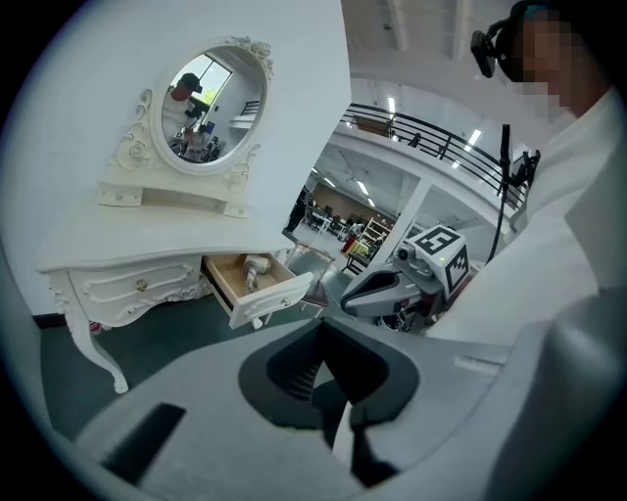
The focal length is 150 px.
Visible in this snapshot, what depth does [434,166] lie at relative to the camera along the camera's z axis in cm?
200.9

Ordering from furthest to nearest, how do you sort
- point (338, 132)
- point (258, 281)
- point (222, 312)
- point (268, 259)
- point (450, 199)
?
point (338, 132), point (450, 199), point (222, 312), point (268, 259), point (258, 281)

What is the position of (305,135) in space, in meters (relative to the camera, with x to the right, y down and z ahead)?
(-0.087, -0.835, 0.915)

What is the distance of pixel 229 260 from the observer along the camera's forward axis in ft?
1.958

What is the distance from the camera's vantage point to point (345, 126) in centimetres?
261.8

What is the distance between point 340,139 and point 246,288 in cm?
346.9

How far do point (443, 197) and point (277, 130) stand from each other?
3174 mm

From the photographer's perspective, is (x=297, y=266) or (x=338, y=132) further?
(x=338, y=132)

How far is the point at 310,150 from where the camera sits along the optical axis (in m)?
1.048

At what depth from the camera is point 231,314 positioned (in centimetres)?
37.5

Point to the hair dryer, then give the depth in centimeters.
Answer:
(257,269), 61.3 centimeters

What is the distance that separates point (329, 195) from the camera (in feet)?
18.275

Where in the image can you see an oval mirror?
(204, 115)

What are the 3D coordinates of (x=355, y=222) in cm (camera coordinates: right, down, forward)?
(145.1, -106.1, 551.2)

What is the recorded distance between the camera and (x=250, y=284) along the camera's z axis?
0.519m

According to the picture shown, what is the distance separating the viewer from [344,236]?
5554 millimetres

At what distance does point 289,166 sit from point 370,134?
256.0 cm

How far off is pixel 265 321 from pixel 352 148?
333.3 cm

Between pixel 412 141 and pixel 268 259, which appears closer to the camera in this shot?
pixel 268 259
